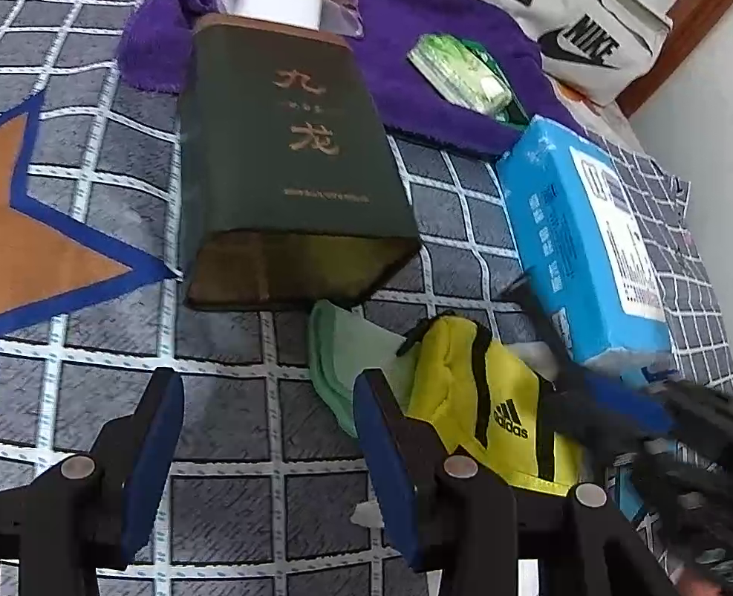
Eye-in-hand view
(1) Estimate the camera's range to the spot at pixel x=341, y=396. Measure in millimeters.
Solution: It's roughly 184mm from the lens.
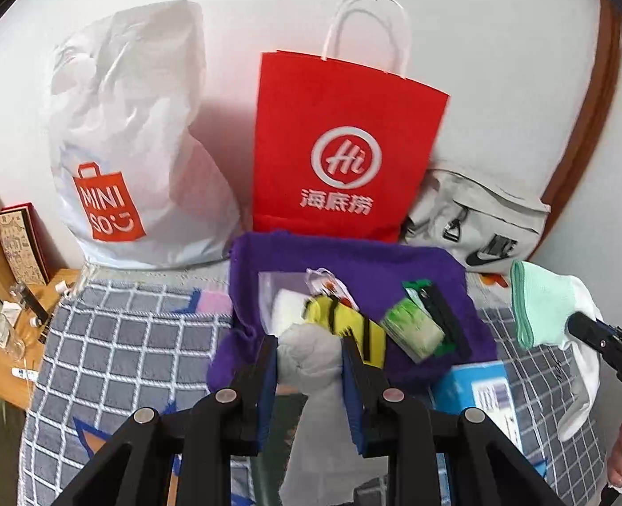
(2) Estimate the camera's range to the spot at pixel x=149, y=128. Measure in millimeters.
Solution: It's roughly 196mm from the lens.
